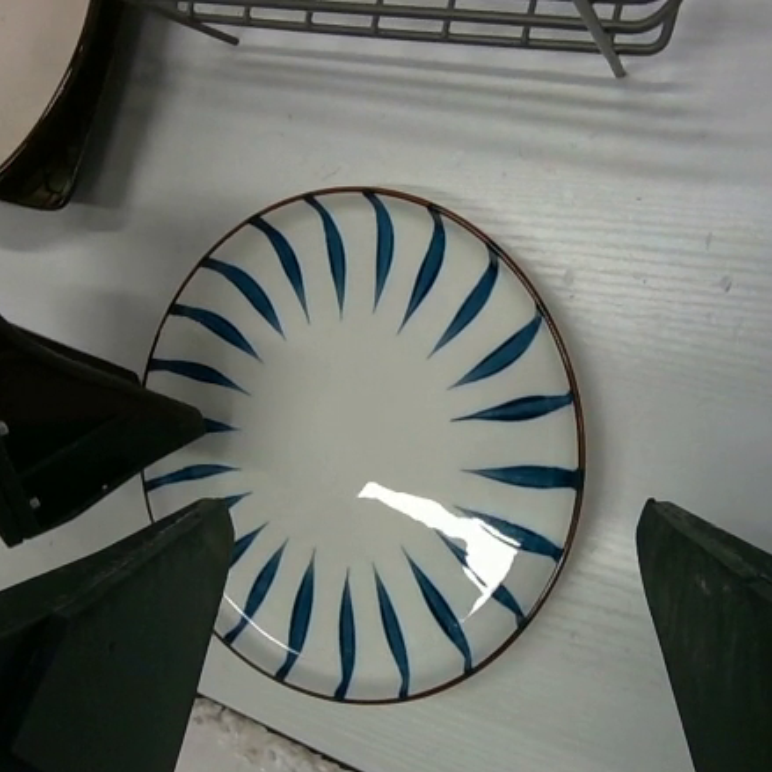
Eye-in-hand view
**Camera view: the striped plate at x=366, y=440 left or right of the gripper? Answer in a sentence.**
The side of the gripper that the striped plate at x=366, y=440 is on is the left.

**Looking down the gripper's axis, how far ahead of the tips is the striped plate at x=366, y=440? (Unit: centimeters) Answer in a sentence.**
The axial distance from the jaws to the striped plate at x=366, y=440 is 9.9 cm.

